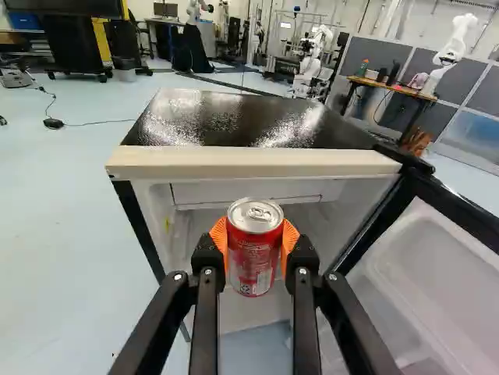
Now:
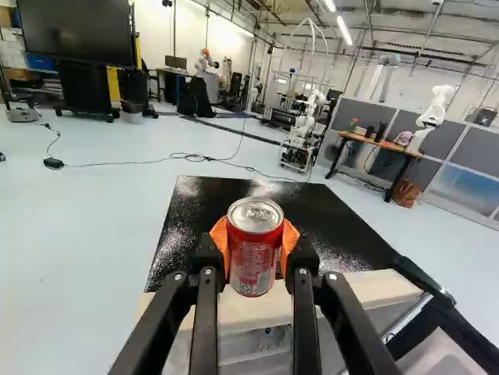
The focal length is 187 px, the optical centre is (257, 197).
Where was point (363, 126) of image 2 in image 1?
[375, 68]
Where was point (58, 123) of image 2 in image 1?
[53, 86]
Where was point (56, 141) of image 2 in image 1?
[53, 103]
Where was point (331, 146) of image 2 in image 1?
[339, 96]
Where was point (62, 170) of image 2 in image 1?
[62, 130]
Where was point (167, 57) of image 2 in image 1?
[156, 4]
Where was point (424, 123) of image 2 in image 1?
[441, 60]
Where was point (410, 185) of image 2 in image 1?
[421, 133]
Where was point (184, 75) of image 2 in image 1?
[176, 24]
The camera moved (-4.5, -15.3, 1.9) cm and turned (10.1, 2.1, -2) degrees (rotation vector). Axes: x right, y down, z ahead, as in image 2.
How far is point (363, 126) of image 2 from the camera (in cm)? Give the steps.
Same point in image 1: (375, 68)
Lens distortion: small
With the camera's turn undone = (375, 68) rotated by (-10.1, -2.1, 2) degrees = (359, 117)
Shift in y = 117 − 126 = -9 px, too small to triangulate
Depth by eye ≈ 305.7 cm
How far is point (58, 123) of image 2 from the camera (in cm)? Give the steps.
Same point in image 1: (53, 86)
Lens distortion: too large to triangulate
Depth by eye ≈ 285.2 cm
